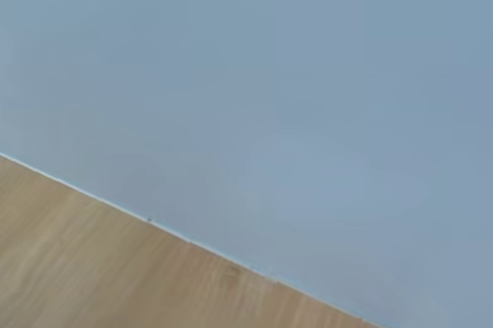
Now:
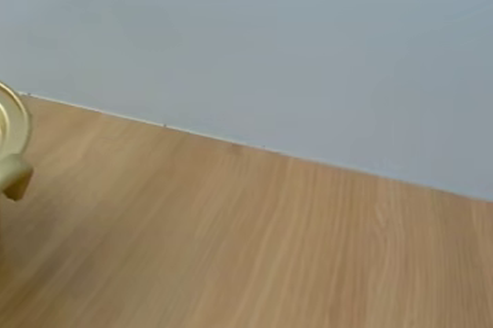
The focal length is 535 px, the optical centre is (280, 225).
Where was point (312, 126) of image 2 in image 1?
[334, 272]
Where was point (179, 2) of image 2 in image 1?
[152, 95]
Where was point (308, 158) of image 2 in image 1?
[327, 300]
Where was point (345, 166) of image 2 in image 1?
[375, 321]
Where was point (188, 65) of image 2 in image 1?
[172, 167]
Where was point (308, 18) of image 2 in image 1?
[336, 156]
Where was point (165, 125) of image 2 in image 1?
[149, 219]
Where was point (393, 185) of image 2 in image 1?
out of view
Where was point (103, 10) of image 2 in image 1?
[58, 82]
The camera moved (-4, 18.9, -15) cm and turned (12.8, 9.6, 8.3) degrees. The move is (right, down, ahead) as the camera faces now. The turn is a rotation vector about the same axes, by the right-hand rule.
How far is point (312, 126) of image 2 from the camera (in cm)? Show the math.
Match in image 1: (334, 272)
Lens distortion: small
With the camera's turn undone = (334, 272) rotated by (-12.8, -9.6, -8.3) degrees = (260, 394)
Parallax in y = 394 - 126 = 268 px
Pixels from centre = 394 - 225 = 169 px
Depth = (focal length * move down - pixels from centre * move ahead) / parallax = (535 * 18.9 - 169 * (-15)) / 268 = (10111.5 - (-2535)) / 268 = 12646.5 / 268 = 47.2 cm
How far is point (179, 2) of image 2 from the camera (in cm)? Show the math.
Match in image 1: (152, 95)
Lens distortion: small
With the camera's turn undone = (152, 95) rotated by (-12.8, -9.6, -8.3) degrees = (47, 240)
Parallax in y = 240 - 2 = 238 px
Pixels from centre = 240 - 225 = 15 px
Depth = (focal length * move down - pixels from centre * move ahead) / parallax = (535 * 18.9 - 15 * (-15)) / 238 = (10111.5 - (-225)) / 238 = 10336.5 / 238 = 43.4 cm
